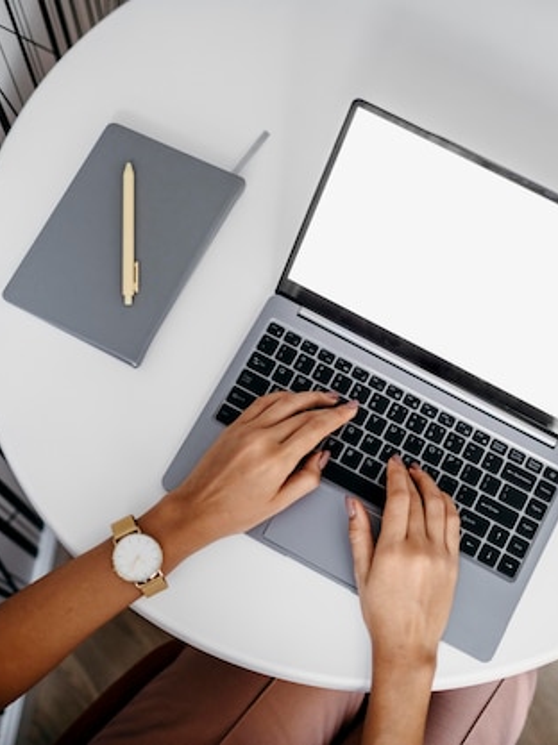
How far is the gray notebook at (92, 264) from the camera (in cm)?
88.5
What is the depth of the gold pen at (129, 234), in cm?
86.8
